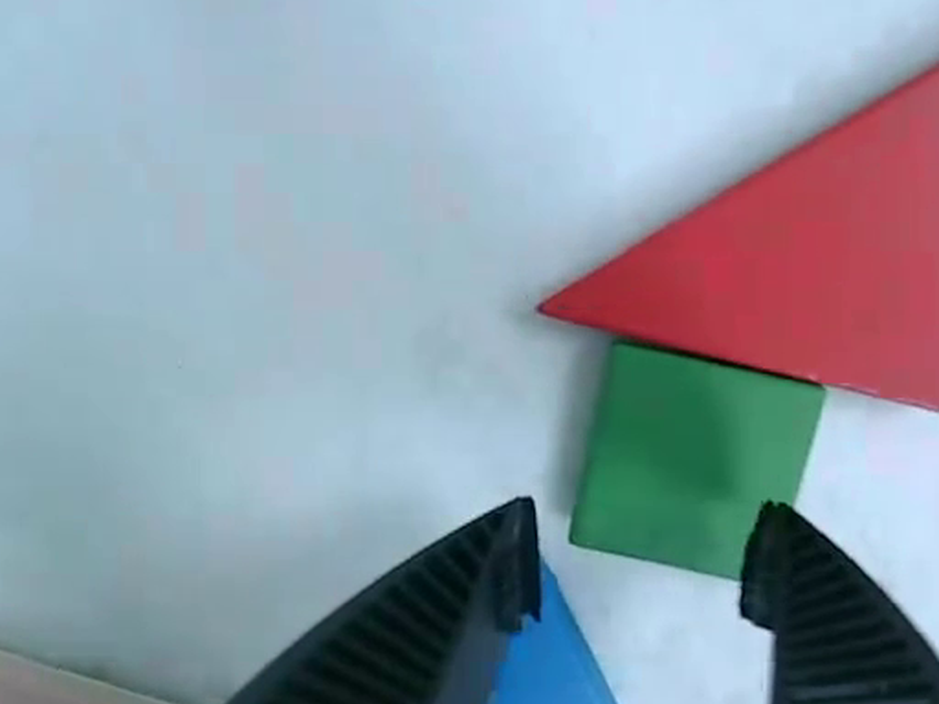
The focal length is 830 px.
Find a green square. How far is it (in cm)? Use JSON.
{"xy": [694, 448], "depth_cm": 14.9}
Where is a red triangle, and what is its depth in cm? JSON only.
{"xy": [853, 272], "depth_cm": 14.2}
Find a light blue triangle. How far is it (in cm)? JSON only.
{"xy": [554, 697], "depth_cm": 15.6}
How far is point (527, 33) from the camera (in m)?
0.145
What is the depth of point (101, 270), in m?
0.159
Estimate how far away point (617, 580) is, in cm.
16.1
